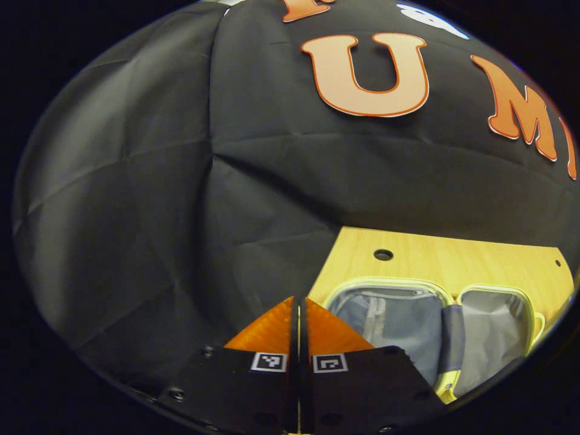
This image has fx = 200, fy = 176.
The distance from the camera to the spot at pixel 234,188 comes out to 56.4 cm.
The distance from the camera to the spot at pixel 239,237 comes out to 59.3 cm.
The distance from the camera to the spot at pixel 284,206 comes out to 58.7 cm.
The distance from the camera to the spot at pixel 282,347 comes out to 7.2 cm.
